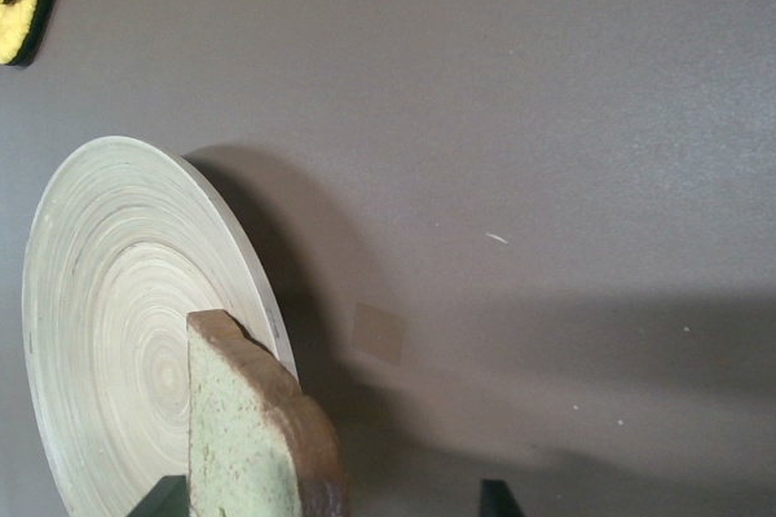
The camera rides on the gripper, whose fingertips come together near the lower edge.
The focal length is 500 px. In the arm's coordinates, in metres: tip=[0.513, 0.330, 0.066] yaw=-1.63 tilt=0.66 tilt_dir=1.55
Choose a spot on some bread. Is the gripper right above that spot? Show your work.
Bread: at (259, 478)
Spot straight below the gripper: (444, 428)
Gap right in the picture ≈ -0.045 m
Gap up in the picture ≈ -0.010 m
Picture right, in the arm's axes = (cos(yaw), sin(yaw)) = (cos(-1.63), sin(-1.63)) = (-0.059, -0.998)
Picture up, in the arm's axes = (-sin(yaw), cos(yaw)) = (0.998, -0.059)
Move = gap right × picture right + gap up × picture up = -0.045 × (-0.059, -0.998) + (-0.010) × (0.998, -0.059) = (-0.007, 0.045) m
Goal = tip + move = (0.513, 0.330) + (-0.007, 0.045) = (0.506, 0.375) m
Distance to move = √((-0.007)² + 0.045²) = 0.046 m
Lined up (within 0.02 m)? 0.046 ≥ 0.02, so no
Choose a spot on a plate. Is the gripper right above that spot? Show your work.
Plate: at (111, 323)
Spot straight below the gripper: (444, 428)
Gap right in the picture ≈ -0.263 m
Gap up in the picture ≈ 0.024 m
Picture right, in the arm's axes = (cos(yaw), sin(yaw)) = (cos(-1.63), sin(-1.63)) = (-0.059, -0.998)
Picture up, in the arm's axes = (-sin(yaw), cos(yaw)) = (0.998, -0.059)
Move = gap right × picture right + gap up × picture up = -0.263 × (-0.059, -0.998) + 0.024 × (0.998, -0.059) = (0.039, 0.261) m
Goal = tip + move = (0.513, 0.330) + (0.039, 0.261) = (0.552, 0.591) m
Distance to move = √(0.039² + 0.261²) = 0.264 m
Lined up (within 0.02 m)? 0.264 ≥ 0.02, so no
